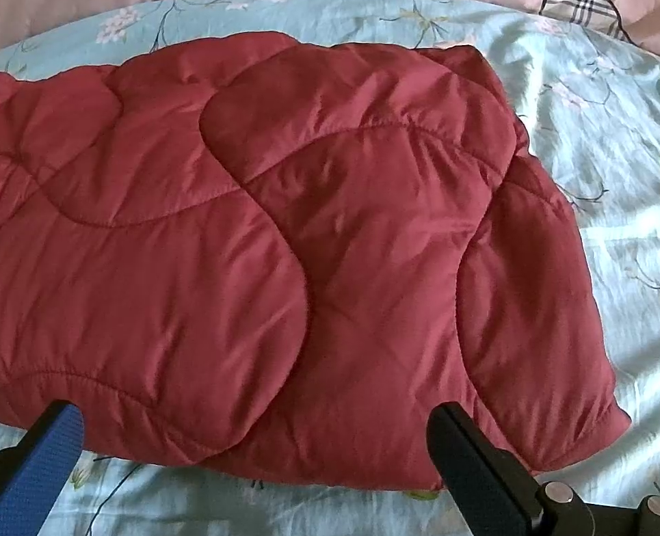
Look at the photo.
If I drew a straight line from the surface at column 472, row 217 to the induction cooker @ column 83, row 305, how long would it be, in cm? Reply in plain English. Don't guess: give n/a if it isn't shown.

n/a

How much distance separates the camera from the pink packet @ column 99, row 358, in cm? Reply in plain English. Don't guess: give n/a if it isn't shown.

n/a

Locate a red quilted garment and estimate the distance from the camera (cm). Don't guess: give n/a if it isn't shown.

column 237, row 259, 17.3 cm

